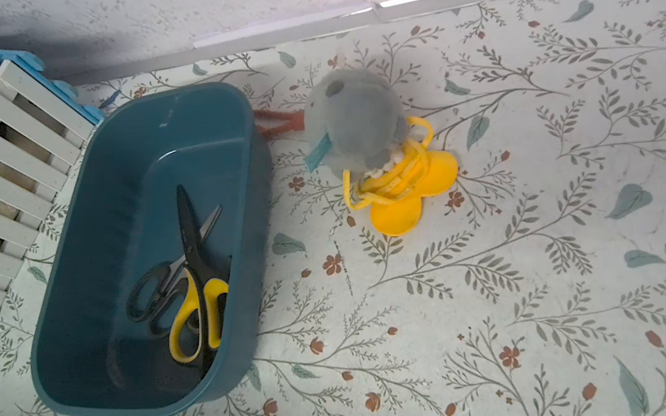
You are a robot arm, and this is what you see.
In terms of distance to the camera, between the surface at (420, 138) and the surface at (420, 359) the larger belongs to the surface at (420, 138).
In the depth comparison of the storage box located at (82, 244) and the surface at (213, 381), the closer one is the surface at (213, 381).
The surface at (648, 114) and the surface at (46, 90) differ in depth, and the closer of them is the surface at (648, 114).
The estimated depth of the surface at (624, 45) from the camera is 33.9cm.
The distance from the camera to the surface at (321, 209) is 36.7cm.
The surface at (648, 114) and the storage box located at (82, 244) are 46.0cm apart.
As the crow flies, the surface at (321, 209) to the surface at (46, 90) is 32.0cm.
